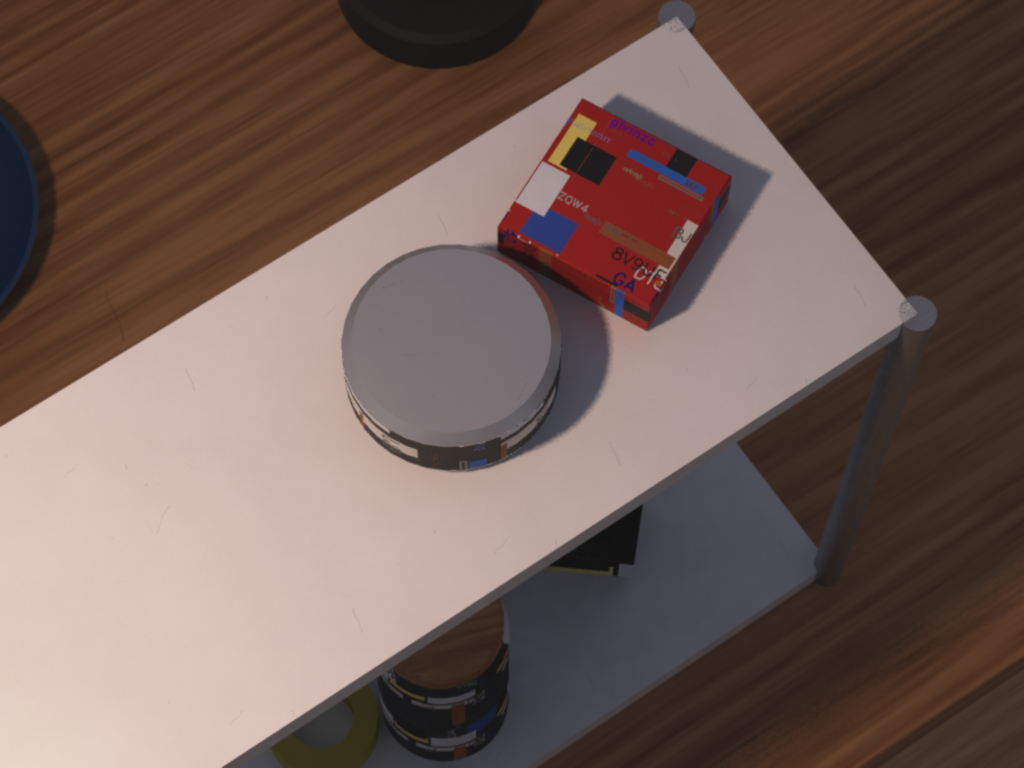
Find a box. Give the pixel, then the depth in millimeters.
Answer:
(613,214), 1088 millimeters

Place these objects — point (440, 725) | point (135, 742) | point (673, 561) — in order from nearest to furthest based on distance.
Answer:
point (135, 742) → point (440, 725) → point (673, 561)

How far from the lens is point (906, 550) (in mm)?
1407

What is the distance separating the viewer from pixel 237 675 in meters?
1.040

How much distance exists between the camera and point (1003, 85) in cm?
151.0

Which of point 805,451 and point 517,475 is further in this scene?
point 805,451

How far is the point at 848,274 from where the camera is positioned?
3.627 ft

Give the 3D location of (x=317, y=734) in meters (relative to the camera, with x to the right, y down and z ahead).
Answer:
(-0.096, 0.173, 1.353)

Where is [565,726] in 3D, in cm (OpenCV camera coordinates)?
(2.6, 16.9, 135.6)

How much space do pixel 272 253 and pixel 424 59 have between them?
13.8cm

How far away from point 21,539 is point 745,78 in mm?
597

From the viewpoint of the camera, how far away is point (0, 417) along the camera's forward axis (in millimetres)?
1432

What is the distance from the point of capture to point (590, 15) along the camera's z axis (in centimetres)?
152.6

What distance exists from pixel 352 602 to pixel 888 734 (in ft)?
1.360

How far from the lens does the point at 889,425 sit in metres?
1.192

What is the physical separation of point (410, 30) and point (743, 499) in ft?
1.032

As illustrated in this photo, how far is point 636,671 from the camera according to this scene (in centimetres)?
136.7

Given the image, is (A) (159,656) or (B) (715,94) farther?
(B) (715,94)
